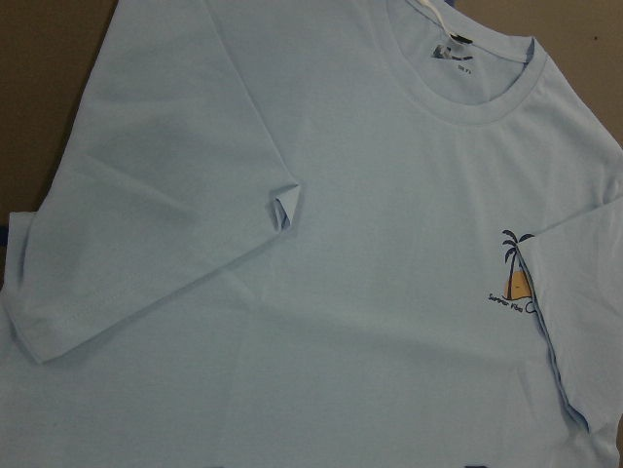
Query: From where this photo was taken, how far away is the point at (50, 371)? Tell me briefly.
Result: 24.1 cm or so.
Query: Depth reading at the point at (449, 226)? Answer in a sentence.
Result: The depth is 36.2 cm.
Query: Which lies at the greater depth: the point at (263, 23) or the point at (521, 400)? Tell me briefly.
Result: the point at (521, 400)
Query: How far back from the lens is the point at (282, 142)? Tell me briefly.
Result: About 30.7 cm from the camera.
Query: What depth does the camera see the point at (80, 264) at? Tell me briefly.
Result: Somewhere near 24.9 cm.
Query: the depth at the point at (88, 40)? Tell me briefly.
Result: 26.1 cm, roughly.
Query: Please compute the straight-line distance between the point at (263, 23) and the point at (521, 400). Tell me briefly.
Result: Roughly 35.9 cm in a straight line.
